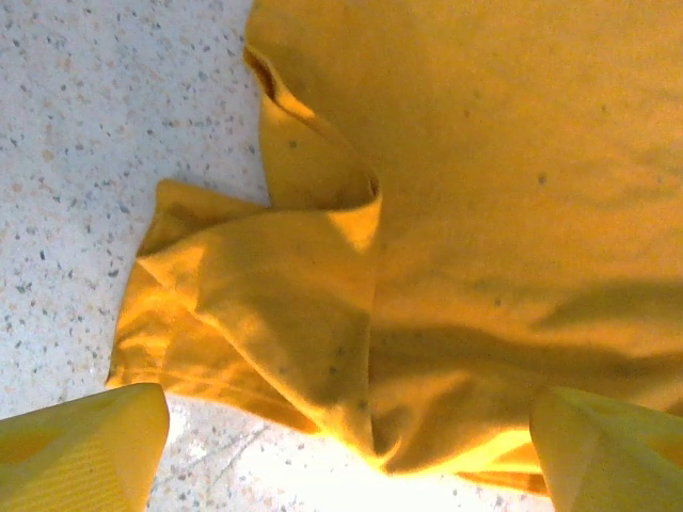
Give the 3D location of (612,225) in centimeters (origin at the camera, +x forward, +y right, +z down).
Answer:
(17.0, 11.2, -1.2)

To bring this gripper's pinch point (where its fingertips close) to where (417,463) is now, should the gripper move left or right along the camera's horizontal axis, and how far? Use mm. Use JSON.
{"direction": "right", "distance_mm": 25}

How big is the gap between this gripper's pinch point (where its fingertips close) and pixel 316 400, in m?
0.051

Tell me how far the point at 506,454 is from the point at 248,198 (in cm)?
13.9

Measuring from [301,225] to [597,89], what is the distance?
0.134 m

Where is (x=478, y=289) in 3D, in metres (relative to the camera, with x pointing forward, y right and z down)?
(0.167, 0.055, 0.014)

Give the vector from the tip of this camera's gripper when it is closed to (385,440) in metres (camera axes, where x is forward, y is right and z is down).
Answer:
(0.049, 0.014, 0.029)

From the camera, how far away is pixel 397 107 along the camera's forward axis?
0.165 metres

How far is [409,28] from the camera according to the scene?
0.164 metres

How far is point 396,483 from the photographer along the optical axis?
0.172 meters

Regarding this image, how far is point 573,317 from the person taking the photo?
169 mm

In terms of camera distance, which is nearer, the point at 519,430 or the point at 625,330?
the point at 519,430

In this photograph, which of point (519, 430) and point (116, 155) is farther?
point (116, 155)

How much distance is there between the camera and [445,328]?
6.54 inches

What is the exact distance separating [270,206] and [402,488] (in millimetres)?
129

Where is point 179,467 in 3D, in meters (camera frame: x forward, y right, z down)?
(0.168, -0.066, 0.087)

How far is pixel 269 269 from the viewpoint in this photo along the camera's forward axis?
0.495 feet

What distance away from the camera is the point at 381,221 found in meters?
0.165

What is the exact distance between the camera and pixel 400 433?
0.144m

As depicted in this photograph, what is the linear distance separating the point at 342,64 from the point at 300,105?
0.025 metres

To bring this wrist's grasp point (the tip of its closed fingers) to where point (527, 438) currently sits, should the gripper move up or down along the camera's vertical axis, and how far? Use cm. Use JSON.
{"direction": "down", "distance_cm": 3.0}

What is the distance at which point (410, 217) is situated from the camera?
0.166m

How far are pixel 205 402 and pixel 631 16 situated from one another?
23.6 centimetres

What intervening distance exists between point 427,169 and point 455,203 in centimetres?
1.8
